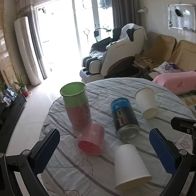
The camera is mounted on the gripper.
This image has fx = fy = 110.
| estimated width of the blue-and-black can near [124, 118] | 59 mm |
